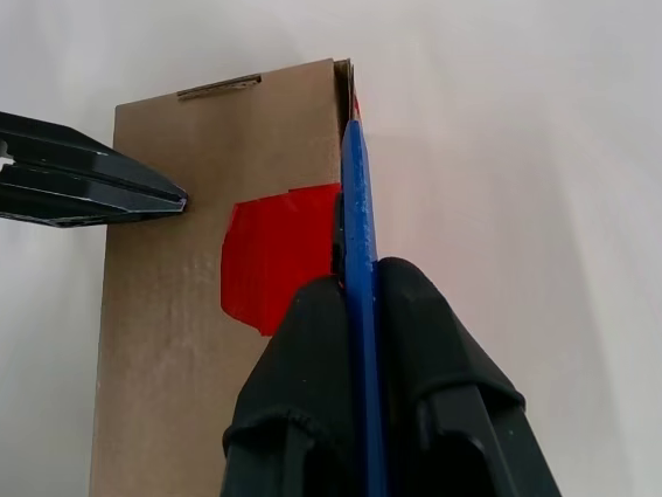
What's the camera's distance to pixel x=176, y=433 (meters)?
Around 0.120 m.
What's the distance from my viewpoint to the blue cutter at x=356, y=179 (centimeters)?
The blue cutter at x=356, y=179 sits about 9.9 cm away.
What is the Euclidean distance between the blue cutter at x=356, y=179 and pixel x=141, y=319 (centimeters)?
I'd say 7.9 cm.
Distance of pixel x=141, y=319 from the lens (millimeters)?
Its depth is about 134 mm.
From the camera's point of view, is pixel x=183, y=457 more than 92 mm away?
Yes.
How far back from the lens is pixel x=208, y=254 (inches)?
Its depth is about 5.3 in.
